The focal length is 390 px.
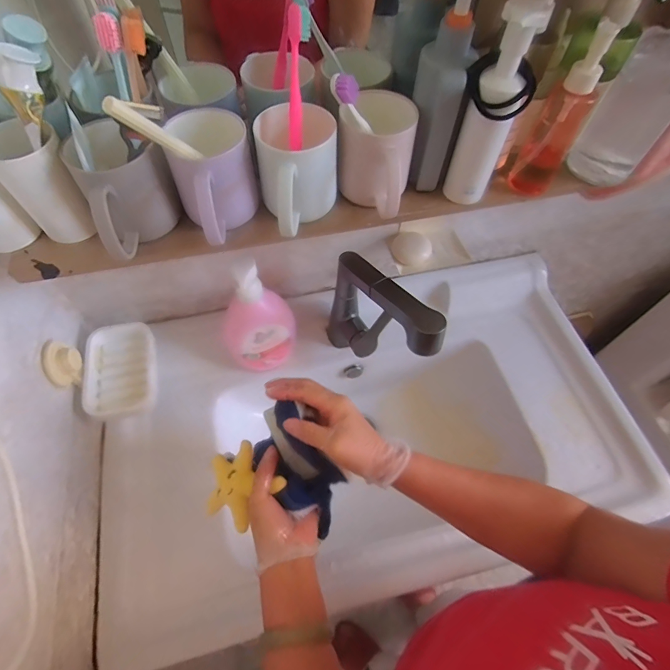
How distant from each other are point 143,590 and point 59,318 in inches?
14.85

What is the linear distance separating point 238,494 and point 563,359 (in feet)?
1.902

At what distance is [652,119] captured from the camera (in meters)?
0.439

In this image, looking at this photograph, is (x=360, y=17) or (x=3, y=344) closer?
(x=3, y=344)

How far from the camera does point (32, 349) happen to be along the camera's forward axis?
45.5 centimetres

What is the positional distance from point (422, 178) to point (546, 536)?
0.383 metres

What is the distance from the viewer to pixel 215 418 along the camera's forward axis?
62.5 centimetres

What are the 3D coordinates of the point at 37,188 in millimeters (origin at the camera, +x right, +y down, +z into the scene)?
(-272, -134, 356)

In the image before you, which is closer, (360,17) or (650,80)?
(650,80)

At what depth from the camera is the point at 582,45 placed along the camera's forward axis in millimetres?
395

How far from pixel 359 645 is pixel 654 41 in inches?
53.89

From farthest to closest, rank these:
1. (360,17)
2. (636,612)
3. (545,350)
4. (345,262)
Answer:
(360,17)
(545,350)
(345,262)
(636,612)

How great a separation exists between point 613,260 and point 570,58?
1.943 ft

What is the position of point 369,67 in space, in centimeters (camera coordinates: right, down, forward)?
(4.1, -32.0, 46.4)

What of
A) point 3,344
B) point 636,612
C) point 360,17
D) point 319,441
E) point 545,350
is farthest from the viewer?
point 360,17

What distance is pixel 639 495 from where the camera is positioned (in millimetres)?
569

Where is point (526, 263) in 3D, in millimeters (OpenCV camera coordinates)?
(364, -136, 738)

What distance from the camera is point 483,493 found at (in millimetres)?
370

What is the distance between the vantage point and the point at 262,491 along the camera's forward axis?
1.311 feet

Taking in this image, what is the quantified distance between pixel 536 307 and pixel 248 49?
2.631ft

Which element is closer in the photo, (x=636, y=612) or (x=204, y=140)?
(x=636, y=612)

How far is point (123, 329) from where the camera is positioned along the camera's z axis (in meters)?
0.586

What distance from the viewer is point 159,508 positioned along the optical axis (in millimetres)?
552
